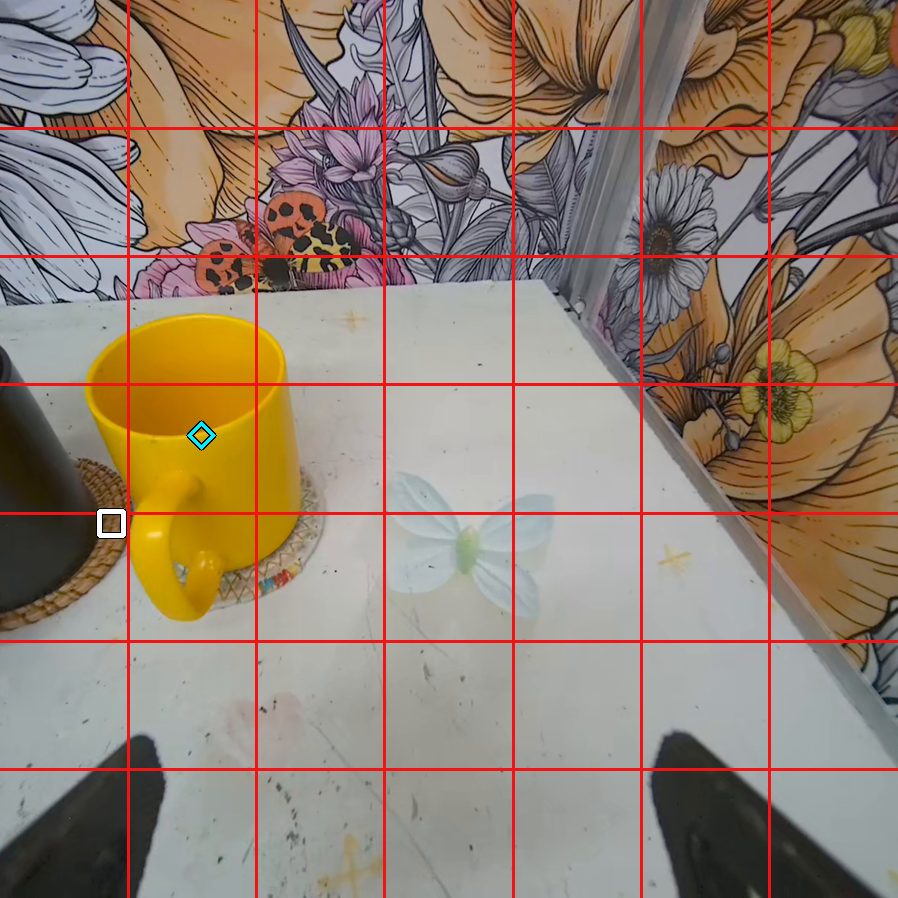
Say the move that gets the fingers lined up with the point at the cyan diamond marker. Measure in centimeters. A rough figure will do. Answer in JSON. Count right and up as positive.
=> {"right_cm": -8, "up_cm": 1}
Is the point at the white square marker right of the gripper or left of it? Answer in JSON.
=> {"result": "left"}
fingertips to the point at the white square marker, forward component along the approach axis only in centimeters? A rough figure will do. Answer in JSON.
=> {"result_cm": 18}
